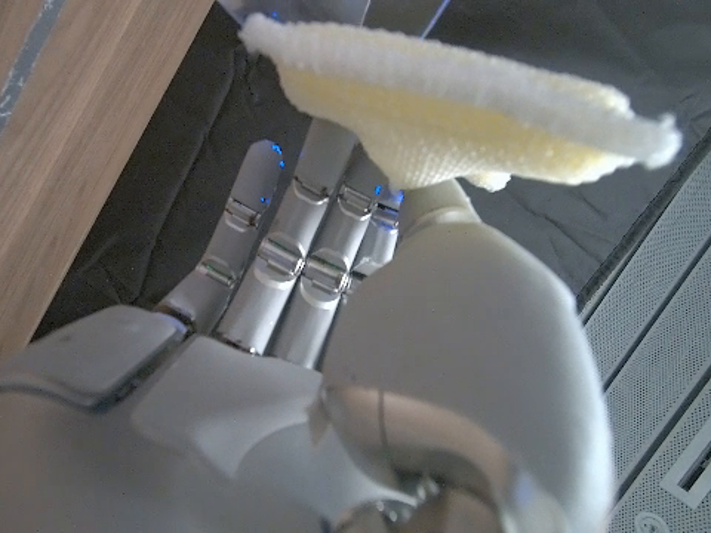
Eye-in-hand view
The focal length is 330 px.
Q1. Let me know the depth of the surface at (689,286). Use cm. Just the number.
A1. 93.7

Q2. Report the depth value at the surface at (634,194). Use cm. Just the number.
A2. 70.5

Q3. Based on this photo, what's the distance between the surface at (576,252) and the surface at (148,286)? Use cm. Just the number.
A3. 80.0

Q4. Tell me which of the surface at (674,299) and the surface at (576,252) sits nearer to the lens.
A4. surface at (576,252)

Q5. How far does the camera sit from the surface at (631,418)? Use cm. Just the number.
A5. 95.0

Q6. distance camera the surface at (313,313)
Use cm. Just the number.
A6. 11.3

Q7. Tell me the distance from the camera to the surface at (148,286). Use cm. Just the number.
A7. 51.2

